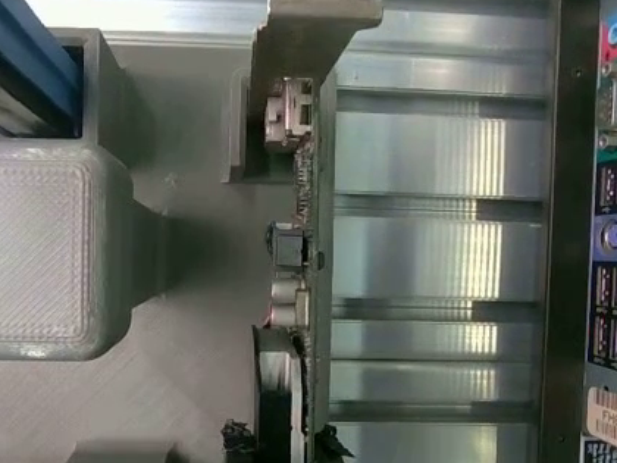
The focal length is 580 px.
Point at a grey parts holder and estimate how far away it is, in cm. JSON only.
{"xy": [22, 232], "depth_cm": 7.2}
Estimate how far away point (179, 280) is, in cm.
21.4
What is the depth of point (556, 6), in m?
0.209
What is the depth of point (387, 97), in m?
0.221
